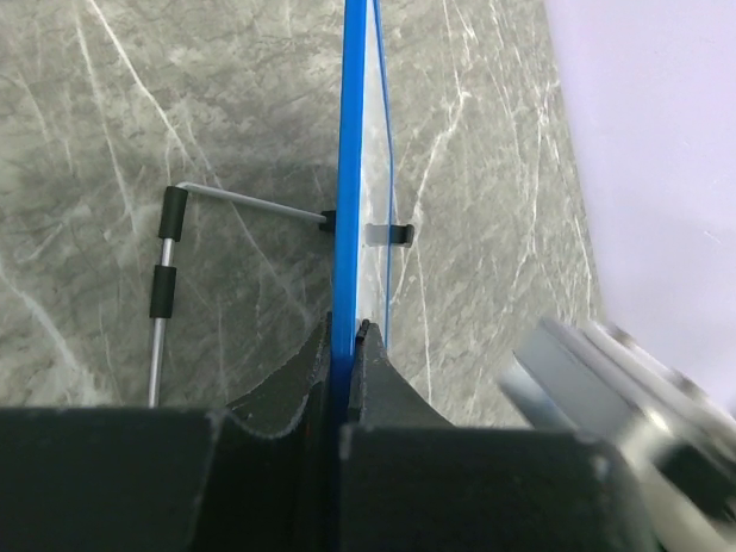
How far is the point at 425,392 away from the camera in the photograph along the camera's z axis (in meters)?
0.387

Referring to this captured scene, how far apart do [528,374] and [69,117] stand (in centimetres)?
21.7

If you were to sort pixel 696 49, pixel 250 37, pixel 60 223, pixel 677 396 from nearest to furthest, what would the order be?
1. pixel 677 396
2. pixel 60 223
3. pixel 250 37
4. pixel 696 49

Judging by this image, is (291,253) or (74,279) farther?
(291,253)

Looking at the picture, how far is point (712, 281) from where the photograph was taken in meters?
0.643

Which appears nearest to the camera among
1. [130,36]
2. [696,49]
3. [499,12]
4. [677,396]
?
[677,396]

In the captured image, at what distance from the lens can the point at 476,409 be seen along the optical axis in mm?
442

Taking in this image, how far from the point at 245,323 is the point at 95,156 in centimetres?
11.3

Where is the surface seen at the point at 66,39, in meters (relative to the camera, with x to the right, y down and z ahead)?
(-0.135, -0.106, 0.206)

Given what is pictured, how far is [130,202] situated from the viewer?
224 mm

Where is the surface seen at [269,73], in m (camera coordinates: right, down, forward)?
(-0.060, -0.124, 0.283)

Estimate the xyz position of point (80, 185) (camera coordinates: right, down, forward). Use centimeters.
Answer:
(-13.0, -4.1, 20.9)

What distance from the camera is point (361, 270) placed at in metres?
0.126

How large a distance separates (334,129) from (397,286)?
0.413ft

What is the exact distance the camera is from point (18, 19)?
194 mm

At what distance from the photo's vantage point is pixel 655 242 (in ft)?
2.186

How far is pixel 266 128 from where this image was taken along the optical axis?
281 mm

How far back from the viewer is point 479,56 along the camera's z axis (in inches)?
18.20

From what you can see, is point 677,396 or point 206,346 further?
point 206,346

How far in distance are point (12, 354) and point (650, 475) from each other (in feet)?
0.738

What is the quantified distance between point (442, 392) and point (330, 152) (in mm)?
223

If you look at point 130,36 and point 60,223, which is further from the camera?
point 130,36

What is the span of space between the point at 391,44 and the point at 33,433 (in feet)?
1.274
